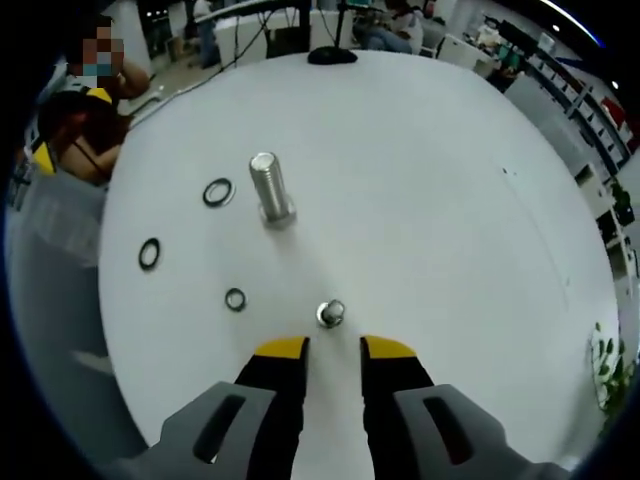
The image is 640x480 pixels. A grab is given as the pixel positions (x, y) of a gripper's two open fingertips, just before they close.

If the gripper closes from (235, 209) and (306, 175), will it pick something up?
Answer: Yes

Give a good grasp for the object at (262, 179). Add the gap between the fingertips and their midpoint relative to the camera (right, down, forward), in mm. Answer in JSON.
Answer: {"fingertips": [[245, 179], [301, 200]], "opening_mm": 50, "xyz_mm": [-40, -41, 148]}

